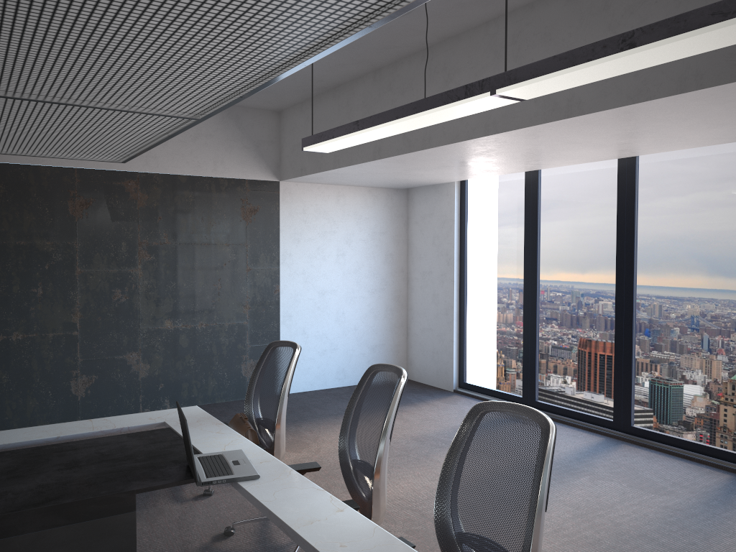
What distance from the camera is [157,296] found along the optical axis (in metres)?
6.81

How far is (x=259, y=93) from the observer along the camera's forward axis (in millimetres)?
6596

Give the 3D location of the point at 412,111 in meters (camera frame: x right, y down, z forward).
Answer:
(0.24, -0.91, 3.53)

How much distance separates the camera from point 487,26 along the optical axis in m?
4.53

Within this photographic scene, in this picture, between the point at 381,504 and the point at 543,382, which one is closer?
the point at 381,504

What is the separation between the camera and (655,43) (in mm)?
2294

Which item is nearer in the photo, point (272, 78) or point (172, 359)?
point (272, 78)

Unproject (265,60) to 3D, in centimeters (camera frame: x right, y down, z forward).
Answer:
(-32, -68, 200)

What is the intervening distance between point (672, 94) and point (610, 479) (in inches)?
114

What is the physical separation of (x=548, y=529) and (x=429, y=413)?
2.85m

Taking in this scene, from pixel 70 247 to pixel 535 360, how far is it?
4.90 meters

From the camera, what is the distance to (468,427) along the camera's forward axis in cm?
236

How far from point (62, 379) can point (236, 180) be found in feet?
9.08

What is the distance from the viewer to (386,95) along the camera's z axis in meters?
5.62

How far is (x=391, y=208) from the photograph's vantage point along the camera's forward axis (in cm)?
839

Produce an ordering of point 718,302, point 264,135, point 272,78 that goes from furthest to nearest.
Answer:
point 264,135
point 718,302
point 272,78

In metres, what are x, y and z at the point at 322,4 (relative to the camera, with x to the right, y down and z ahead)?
(-0.11, -0.66, 1.55)

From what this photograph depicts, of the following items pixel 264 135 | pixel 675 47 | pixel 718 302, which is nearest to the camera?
pixel 675 47

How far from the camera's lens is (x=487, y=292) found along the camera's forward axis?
7391mm

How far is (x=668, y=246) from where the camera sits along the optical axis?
216 inches

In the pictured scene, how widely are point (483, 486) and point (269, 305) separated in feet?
18.2

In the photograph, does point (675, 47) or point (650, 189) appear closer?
point (675, 47)

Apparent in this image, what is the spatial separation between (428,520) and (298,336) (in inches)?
155
